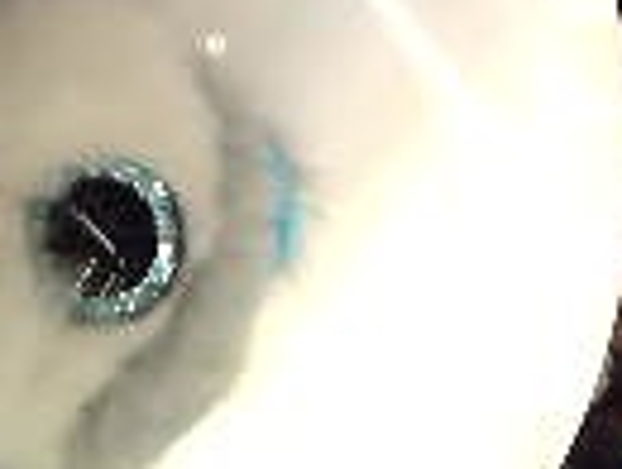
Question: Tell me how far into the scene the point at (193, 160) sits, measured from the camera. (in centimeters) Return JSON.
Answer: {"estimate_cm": 7.9}

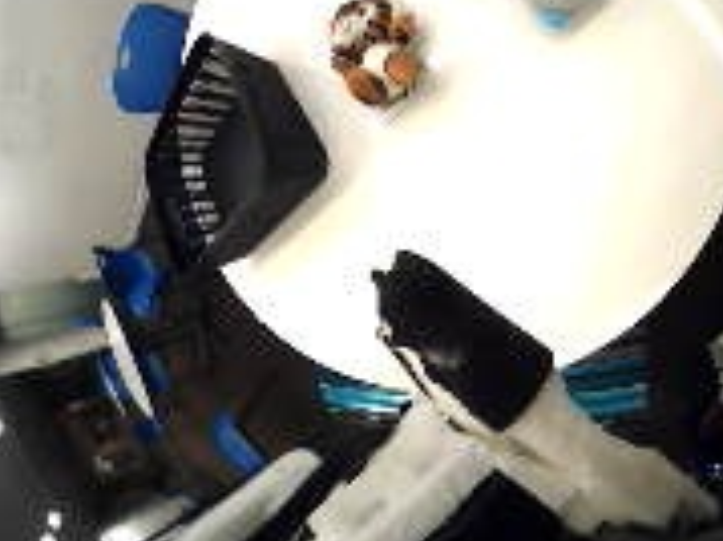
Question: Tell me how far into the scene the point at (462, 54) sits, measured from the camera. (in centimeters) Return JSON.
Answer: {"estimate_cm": 27.9}

